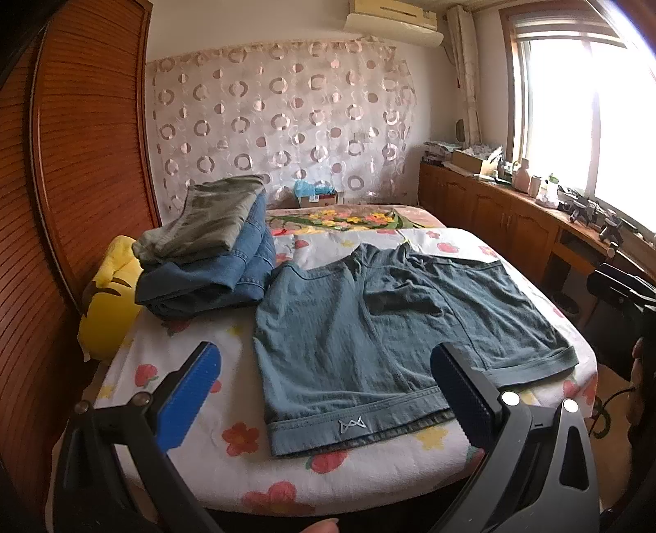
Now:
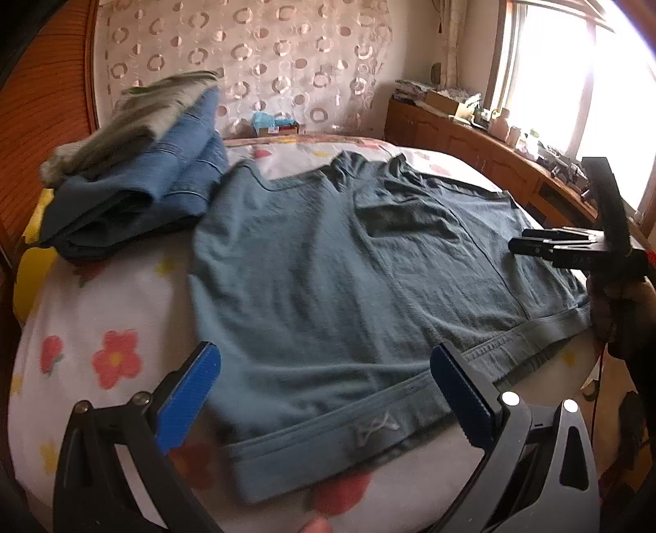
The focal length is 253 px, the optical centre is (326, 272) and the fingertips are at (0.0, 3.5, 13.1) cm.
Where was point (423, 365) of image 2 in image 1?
[389, 395]
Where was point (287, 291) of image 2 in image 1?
[313, 350]
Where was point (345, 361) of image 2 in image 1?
[341, 390]
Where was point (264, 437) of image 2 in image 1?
[291, 420]
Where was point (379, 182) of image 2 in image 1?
[386, 270]
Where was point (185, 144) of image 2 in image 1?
[247, 248]
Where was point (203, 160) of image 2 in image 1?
[259, 256]
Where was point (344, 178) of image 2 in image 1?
[360, 268]
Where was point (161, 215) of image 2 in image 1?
[233, 297]
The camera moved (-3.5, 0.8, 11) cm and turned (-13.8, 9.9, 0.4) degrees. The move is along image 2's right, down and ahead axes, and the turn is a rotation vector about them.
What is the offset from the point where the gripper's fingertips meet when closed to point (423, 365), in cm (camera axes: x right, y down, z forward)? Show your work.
Match in image 1: (389, 395)
Lens distortion: large, but it mostly cancels out here
With the camera's turn undone = (389, 395) rotated by (13.8, -9.9, -0.4) degrees = (341, 324)
Shift in x = 341 − 423 = -82 px
Pixels from centre = 341 − 326 = 15 px
Depth = (focal length × move right − pixels from centre × move ahead) ÷ shift = (253 × (-3.5) − 15 × 11) ÷ (-82) = (-885.5 − 165) ÷ (-82) = -1050.5 ÷ (-82) = 12.8 cm
Right of the camera ≈ 5.5 cm
Down from the camera ≈ 5.2 cm
Offset = (right, down, depth) − fingertips = (5.5, 5.2, 12.8) − (0.0, 3.5, 13.1) = (5.5, 1.7, -0.3) cm
Between the fingers? no
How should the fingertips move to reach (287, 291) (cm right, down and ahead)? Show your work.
Match in image 1: (313, 350)
Lens distortion: small
With the camera's turn undone = (313, 350) rotated by (13.8, -9.9, -0.4) degrees = (270, 288)
Shift in x = 270 − 287 = -17 px
Pixels from centre = 270 − 326 = -56 px
Depth = (focal length × move right − pixels from centre × move ahead) ÷ shift = (253 × (-3.5) − (-56) × 11) ÷ (-17) = (-885.5 − (-616)) ÷ (-17) = -269.5 ÷ (-17) = 15.9 cm
Right of the camera = (x − centre x) × depth ÷ focal length = (287 − 326) × 15.9 ÷ 253 = -2.5 cm
Down from the camera = (y − centre y) × depth ÷ focal length = (291 − 272) × 15.9 ÷ 253 = 1.2 cm
Offset = (right, down, depth) − fingertips = (-2.5, 1.2, 15.9) − (0.0, 3.5, 13.1) = (-2.5, -2.3, 2.8) cm
Between the fingers? no
